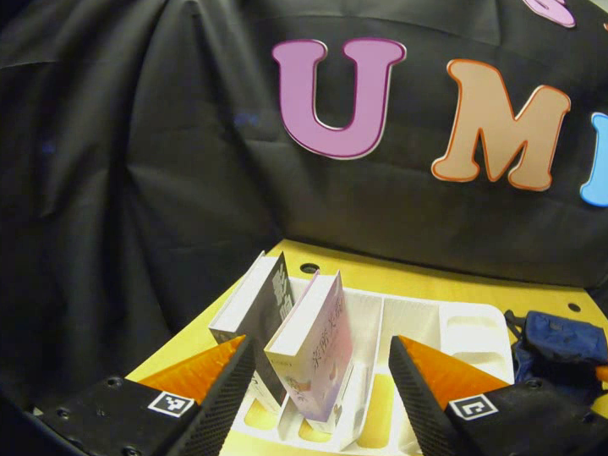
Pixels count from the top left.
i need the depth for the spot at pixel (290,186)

Depth: 70.2 centimetres.

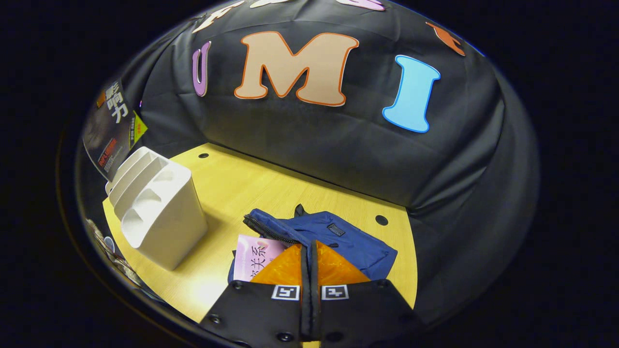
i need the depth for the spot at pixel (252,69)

Depth: 38.5 centimetres.

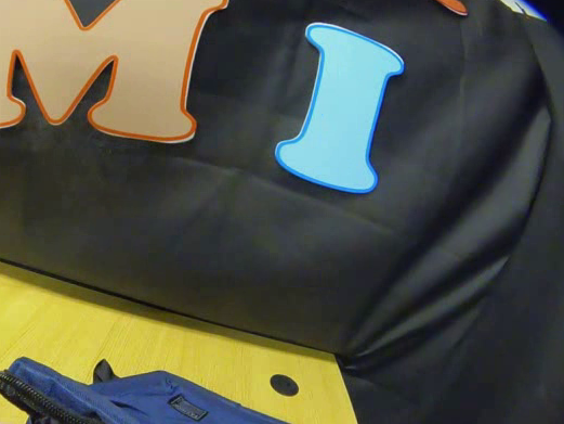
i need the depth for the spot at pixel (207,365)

Depth: 47.9 centimetres.

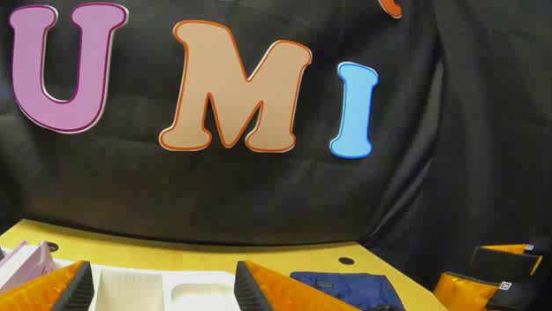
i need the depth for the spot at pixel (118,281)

Depth: 27.7 centimetres.

